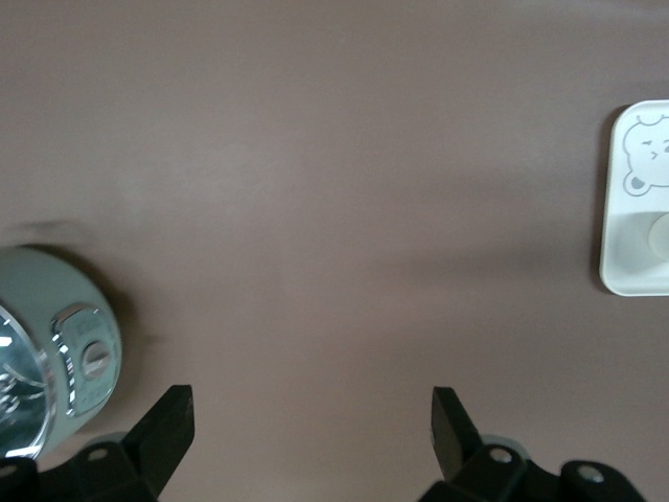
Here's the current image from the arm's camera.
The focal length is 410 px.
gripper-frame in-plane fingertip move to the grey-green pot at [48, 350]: 10.9 inches to the left / 2.1 inches down.
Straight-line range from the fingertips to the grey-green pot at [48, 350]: 14.3 inches.
